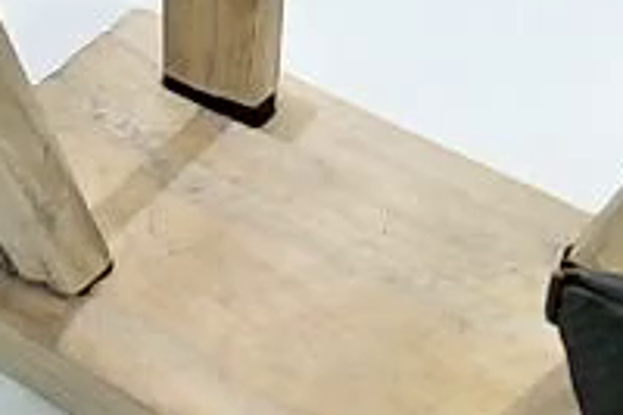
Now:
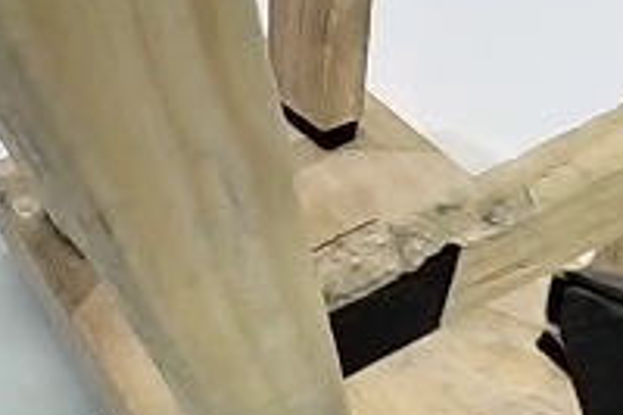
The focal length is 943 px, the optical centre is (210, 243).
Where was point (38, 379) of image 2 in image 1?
out of view
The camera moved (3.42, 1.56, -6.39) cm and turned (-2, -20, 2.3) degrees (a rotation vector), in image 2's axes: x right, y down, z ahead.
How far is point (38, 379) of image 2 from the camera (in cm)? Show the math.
In image 1: out of view, so can't triangulate
Depth by eye ~ 31.7 cm
